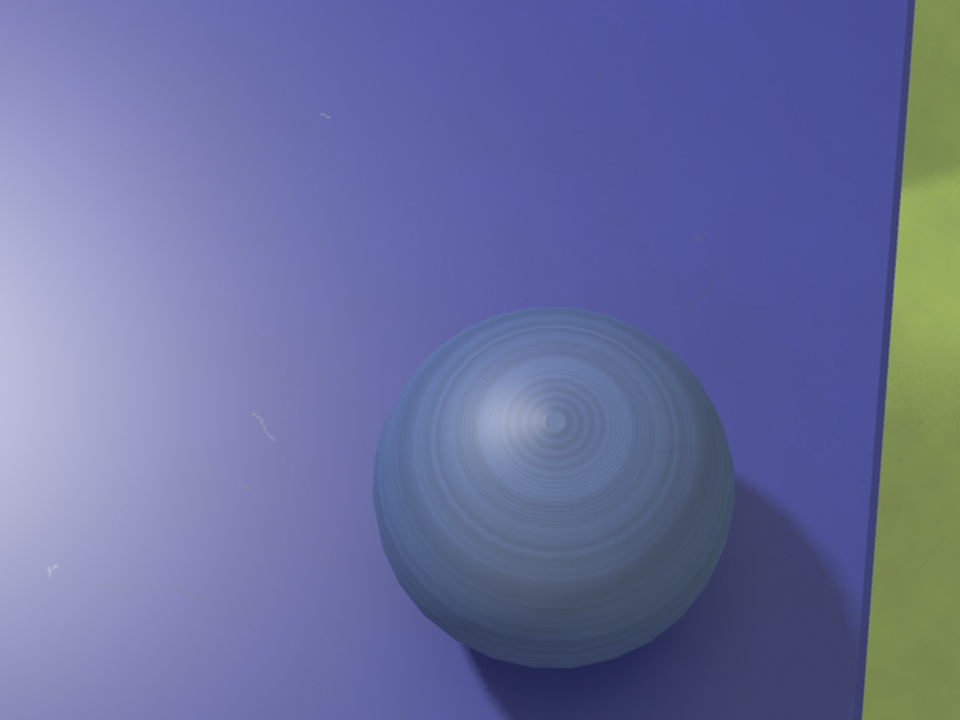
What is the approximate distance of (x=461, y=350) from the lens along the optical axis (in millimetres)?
339

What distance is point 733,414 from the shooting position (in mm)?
393

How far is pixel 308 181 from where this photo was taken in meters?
0.416

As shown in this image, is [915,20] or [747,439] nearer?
[747,439]

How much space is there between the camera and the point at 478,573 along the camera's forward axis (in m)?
0.325

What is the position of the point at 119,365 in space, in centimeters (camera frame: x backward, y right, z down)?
(-40.0, -7.6, 0.1)

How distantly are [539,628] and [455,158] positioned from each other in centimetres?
12.8

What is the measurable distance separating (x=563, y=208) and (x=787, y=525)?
8.5 centimetres

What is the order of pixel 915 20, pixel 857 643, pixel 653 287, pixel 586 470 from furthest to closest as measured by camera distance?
pixel 915 20 → pixel 653 287 → pixel 857 643 → pixel 586 470

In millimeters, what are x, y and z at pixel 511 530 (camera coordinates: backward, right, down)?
(-321, 5, 29)

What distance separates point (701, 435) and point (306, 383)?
99mm

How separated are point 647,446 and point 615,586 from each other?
2.5 cm

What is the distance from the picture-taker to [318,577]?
381 millimetres

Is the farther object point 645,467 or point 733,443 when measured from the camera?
point 733,443

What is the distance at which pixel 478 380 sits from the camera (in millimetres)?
329

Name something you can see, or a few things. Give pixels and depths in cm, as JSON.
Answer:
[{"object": "ball", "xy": [553, 487], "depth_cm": 31.9}]

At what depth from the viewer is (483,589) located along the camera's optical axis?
32.6 cm

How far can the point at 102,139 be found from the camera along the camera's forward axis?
422 mm
